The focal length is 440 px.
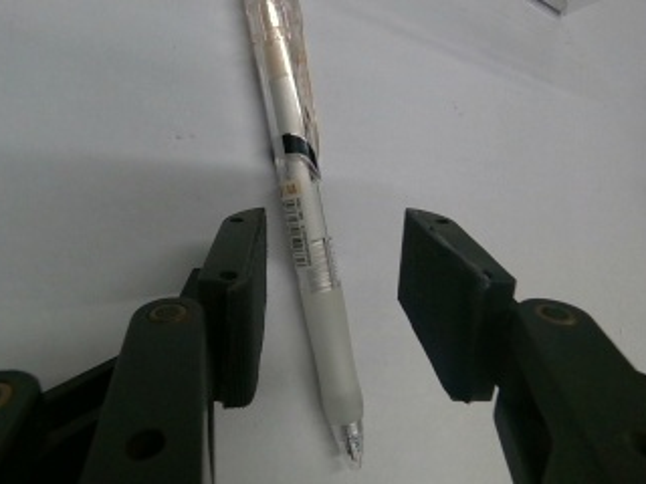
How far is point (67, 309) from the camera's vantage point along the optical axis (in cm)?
9.3

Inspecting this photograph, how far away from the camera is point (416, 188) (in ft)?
0.53

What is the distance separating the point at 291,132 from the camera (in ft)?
0.39

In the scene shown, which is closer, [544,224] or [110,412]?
[110,412]

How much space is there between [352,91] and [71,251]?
3.79 inches

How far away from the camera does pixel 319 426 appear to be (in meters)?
0.13

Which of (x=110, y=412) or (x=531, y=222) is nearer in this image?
(x=110, y=412)

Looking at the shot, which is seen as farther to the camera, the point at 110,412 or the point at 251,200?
the point at 251,200

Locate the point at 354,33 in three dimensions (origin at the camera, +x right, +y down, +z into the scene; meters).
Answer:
(0.010, -0.069, 0.145)

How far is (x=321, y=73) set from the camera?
0.447ft

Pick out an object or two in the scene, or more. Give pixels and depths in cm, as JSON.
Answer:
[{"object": "pen", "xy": [311, 232], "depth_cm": 12.1}]

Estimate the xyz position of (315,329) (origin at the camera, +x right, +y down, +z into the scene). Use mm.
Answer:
(-2, 25, 126)

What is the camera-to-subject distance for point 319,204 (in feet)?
0.40

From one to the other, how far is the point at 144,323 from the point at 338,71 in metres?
0.10

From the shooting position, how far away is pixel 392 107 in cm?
15.5

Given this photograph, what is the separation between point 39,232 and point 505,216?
173 mm

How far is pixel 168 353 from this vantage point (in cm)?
6.1
